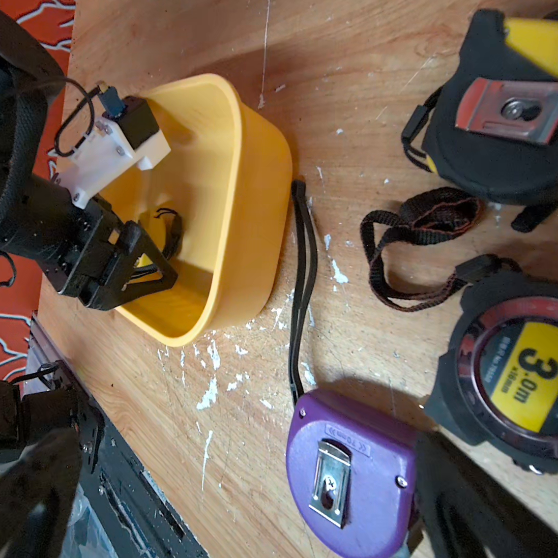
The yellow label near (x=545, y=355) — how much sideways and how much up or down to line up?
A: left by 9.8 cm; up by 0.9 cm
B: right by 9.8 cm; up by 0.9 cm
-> B
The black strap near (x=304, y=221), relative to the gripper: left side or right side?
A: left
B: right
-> B
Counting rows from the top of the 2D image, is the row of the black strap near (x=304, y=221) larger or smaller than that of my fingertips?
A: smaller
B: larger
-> A
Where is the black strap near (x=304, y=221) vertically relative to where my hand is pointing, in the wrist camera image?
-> up by 0.7 cm
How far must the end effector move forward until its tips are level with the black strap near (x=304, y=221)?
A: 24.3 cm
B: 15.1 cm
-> B
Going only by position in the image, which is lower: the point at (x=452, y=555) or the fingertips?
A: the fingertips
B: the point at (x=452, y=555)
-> B
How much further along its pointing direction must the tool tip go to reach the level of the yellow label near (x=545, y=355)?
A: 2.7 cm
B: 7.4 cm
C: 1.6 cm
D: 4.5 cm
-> A
